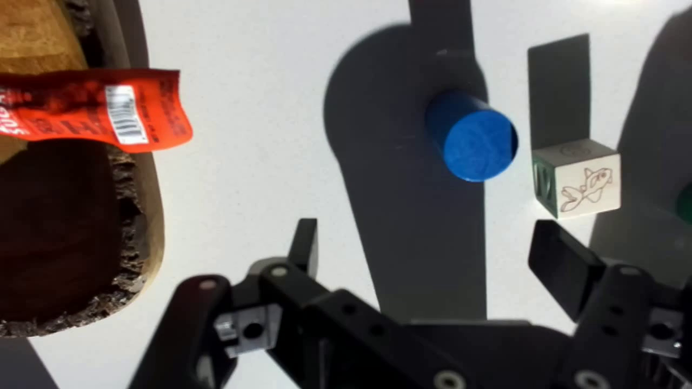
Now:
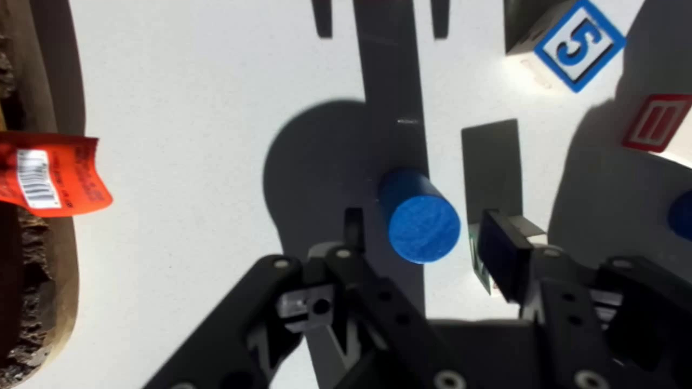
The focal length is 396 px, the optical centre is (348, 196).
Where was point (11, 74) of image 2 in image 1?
[88, 11]
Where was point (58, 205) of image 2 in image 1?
[146, 140]
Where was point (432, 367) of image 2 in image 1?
on the gripper
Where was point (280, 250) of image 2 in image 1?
[342, 185]
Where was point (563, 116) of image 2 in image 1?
[640, 28]
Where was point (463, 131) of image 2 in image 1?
[529, 50]
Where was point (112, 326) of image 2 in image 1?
[188, 260]
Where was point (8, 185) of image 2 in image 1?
[100, 122]
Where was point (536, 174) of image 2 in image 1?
[606, 93]
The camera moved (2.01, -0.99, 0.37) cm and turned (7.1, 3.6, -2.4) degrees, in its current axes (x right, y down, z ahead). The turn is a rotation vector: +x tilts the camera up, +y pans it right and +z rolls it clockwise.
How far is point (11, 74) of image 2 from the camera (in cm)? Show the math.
Same point in image 1: (88, 11)
Lens distortion: small
Without the rotation = (88, 11) rotated by (-7.1, -3.6, 2.4) degrees = (72, 50)
Parallax in x = 72 - 11 = 61 px
Pixels from centre = 72 - 348 = -276 px
Depth = (focal length * move right - pixels from centre * move ahead) / parallax = (396 * 2.01 - (-276) * 0.37) / 61 = (795.96 - (-102.12)) / 61 = 898.08 / 61 = 14.7 cm
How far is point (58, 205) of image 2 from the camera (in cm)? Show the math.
Same point in image 1: (146, 140)
Lens distortion: small
Without the rotation = (146, 140) rotated by (-7.1, -3.6, 2.4) degrees = (118, 179)
Parallax in x = 118 - 58 = 60 px
Pixels from centre = 118 - 348 = -230 px
Depth = (focal length * move right - pixels from centre * move ahead) / parallax = (396 * 2.01 - (-230) * 0.37) / 60 = (795.96 - (-85.1)) / 60 = 881.06 / 60 = 14.7 cm
